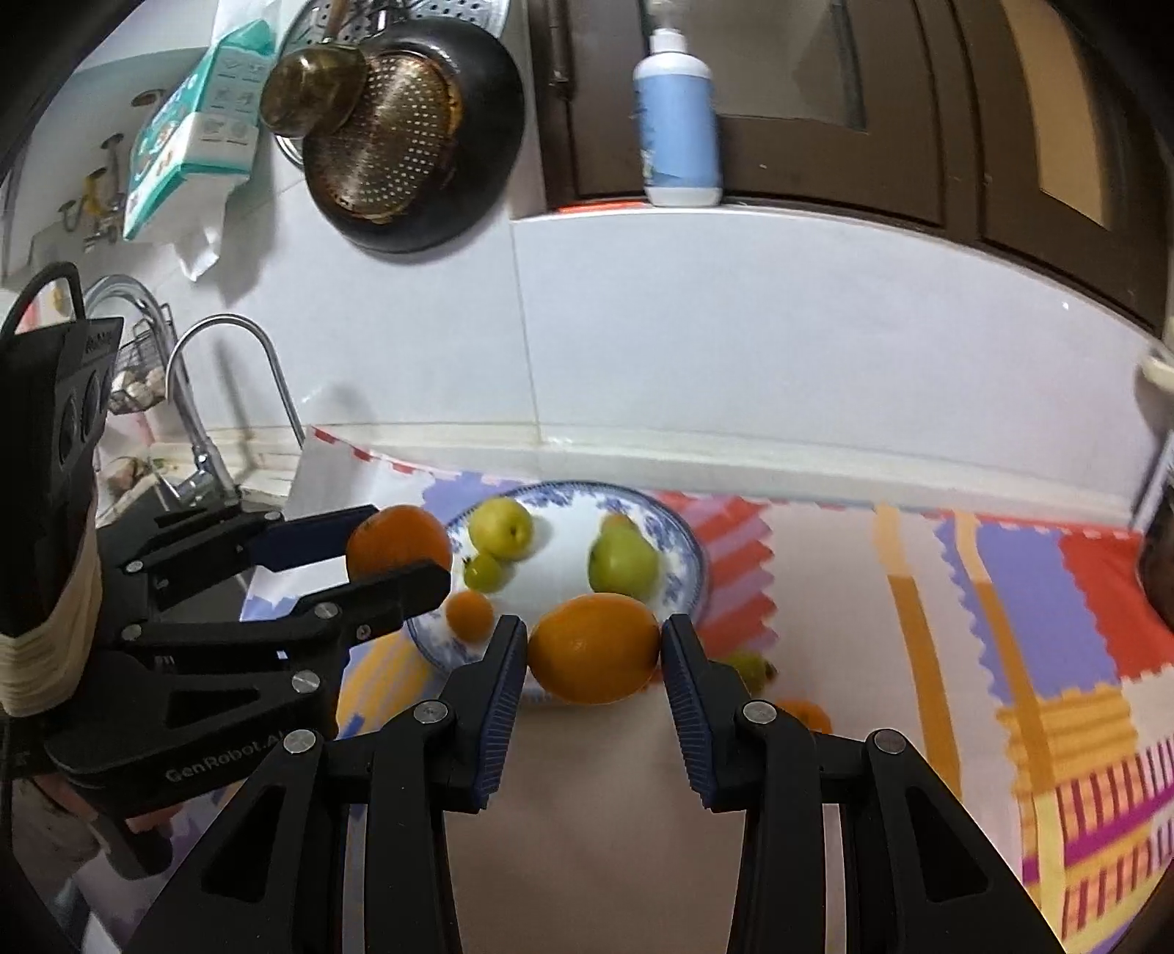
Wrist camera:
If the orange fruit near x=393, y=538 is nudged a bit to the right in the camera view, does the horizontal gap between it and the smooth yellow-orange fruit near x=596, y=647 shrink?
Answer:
yes
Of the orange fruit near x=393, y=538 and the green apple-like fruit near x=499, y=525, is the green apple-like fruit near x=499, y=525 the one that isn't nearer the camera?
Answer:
yes
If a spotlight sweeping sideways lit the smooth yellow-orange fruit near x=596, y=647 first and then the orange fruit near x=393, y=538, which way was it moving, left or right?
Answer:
left
